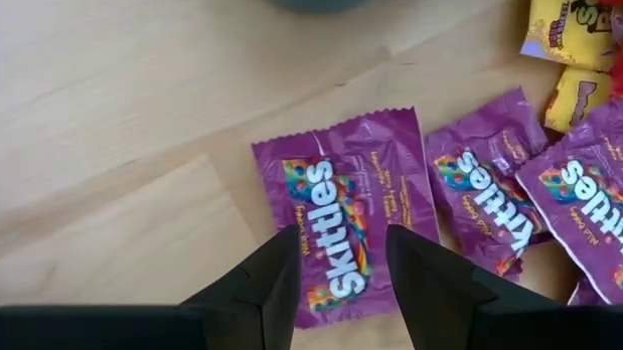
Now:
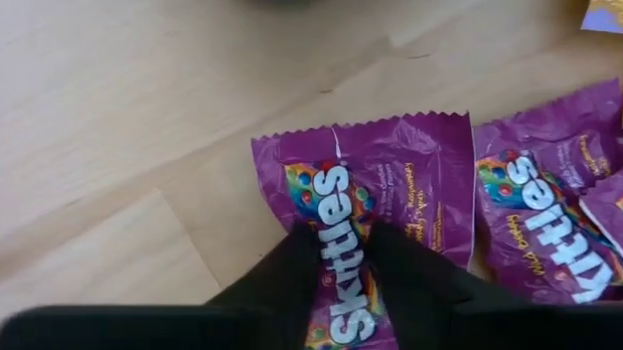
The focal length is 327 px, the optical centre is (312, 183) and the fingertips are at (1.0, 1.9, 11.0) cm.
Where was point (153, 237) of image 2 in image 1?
[199, 193]
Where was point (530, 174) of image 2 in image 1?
[473, 164]
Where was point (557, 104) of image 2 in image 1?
[484, 110]
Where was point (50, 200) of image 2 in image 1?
[113, 160]
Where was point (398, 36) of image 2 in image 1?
[393, 50]
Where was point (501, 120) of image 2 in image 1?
[449, 126]
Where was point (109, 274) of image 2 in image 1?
[161, 221]
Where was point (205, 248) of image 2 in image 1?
[242, 203]
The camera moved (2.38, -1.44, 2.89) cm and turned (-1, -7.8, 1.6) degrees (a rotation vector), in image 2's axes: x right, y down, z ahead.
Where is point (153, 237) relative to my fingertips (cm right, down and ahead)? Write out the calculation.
Match in image 1: (199, 193)
Lens distortion: small
Corrected for the turn = (199, 193) rotated by (1, 7.8, -1.6) degrees = (247, 189)
Parallax in x = 247 - 153 = 94 px
Pixels from centre = 247 - 312 = -65 px
Depth = (focal length × move right - pixels from centre × move ahead) / parallax = (327 × 2.38 - (-65) × 2.89) / 94 = (778.26 - (-187.85)) / 94 = 966.11 / 94 = 10.3 cm
Right of the camera = (x - centre x) × depth / focal length = (153 - 312) × 10.3 / 327 = -5.0 cm
Down from the camera = (y - centre y) × depth / focal length = (237 - 183) × 10.3 / 327 = 1.7 cm
From the fingertips = (right, down, depth) - fingertips = (-5.0, 1.7, 10.3) - (1.0, 1.9, 11.0) = (-6.0, -0.2, -0.7) cm
Is that point where the fingertips would close? no
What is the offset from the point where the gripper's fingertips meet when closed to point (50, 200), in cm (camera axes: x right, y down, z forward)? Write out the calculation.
Match in image 1: (113, 160)
Lens distortion: small
Corrected for the turn = (113, 160) rotated by (1, 7.8, -1.6) degrees = (169, 161)
Parallax in x = 169 - 50 = 119 px
Pixels from centre = 169 - 312 = -143 px
Depth = (focal length × move right - pixels from centre × move ahead) / parallax = (327 × 2.38 - (-143) × 2.89) / 119 = (778.26 - (-413.27)) / 119 = 1191.53 / 119 = 10.0 cm
Right of the camera = (x - centre x) × depth / focal length = (50 - 312) × 10.0 / 327 = -8.0 cm
Down from the camera = (y - centre y) × depth / focal length = (200 - 183) × 10.0 / 327 = 0.5 cm
From the fingertips = (right, down, depth) - fingertips = (-8.0, 0.5, 10.0) - (1.0, 1.9, 11.0) = (-9.0, -1.4, -1.0) cm
Is that point where the fingertips would close? no
